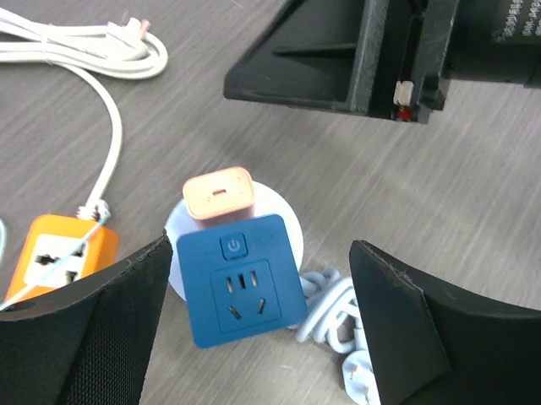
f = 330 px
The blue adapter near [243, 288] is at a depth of 17 cm.
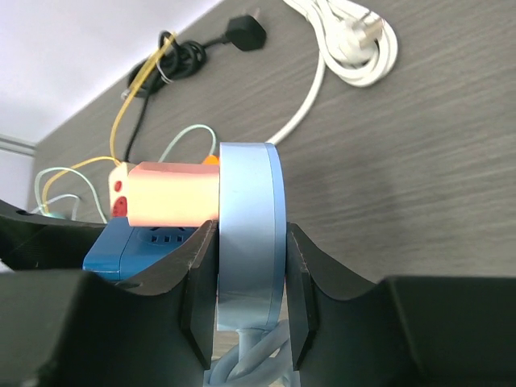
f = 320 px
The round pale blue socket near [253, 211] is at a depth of 13 cm.
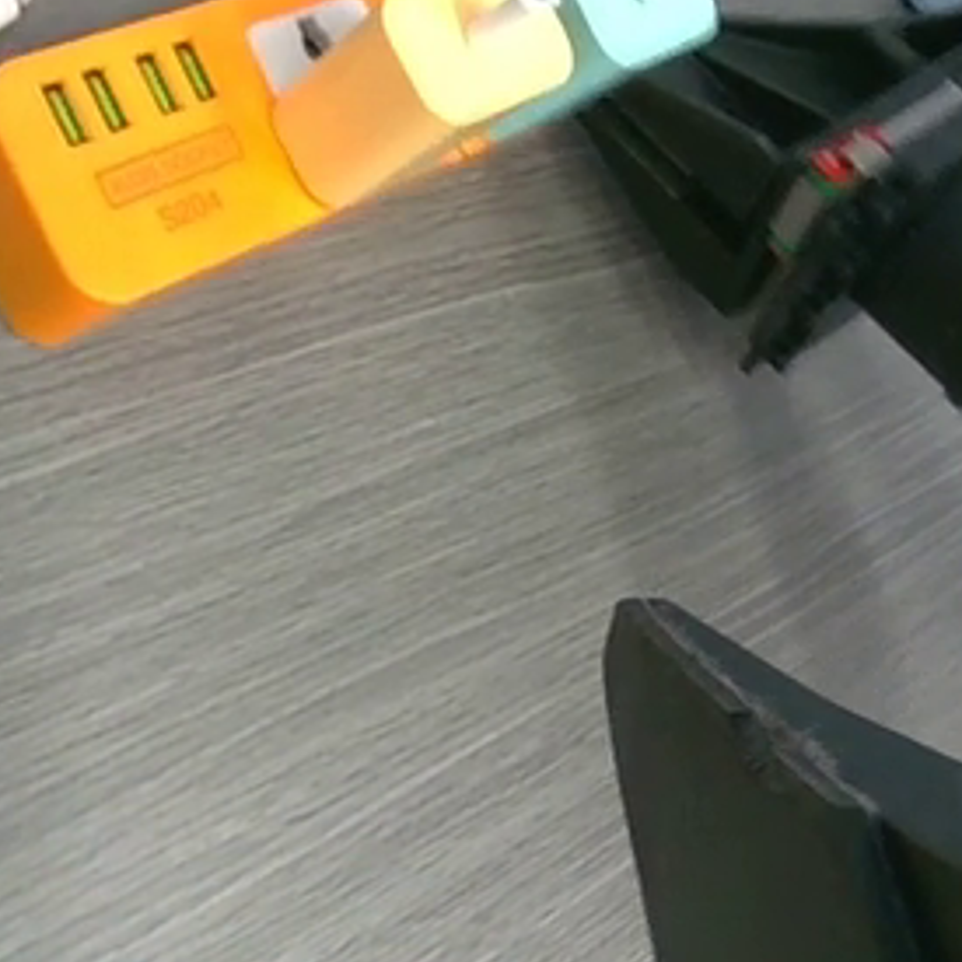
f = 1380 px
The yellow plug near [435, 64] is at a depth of 25 cm.
